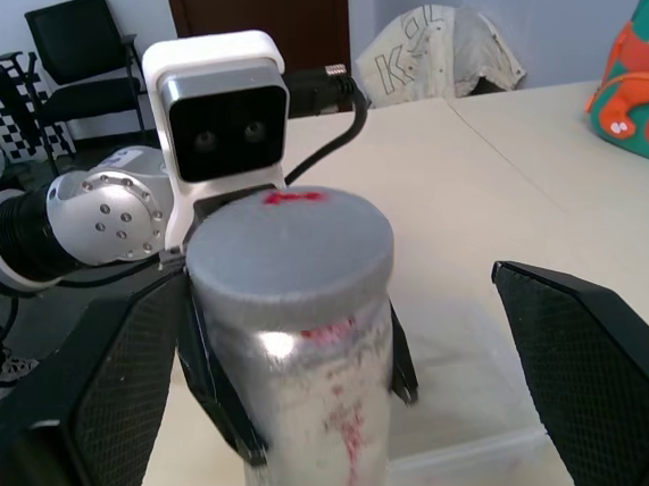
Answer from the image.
Of the two, the lid at (289, 250) and the surface at (448, 14), the one nearest the camera is the lid at (289, 250).
A straight line from the lid at (289, 250) to the surface at (88, 179) would be 18.8 centimeters long.
From where the picture was taken, the surface at (327, 310) is about 9.3 centimeters away.
Between the surface at (244, 170) and the surface at (275, 217), the more distant from the lens is the surface at (244, 170).
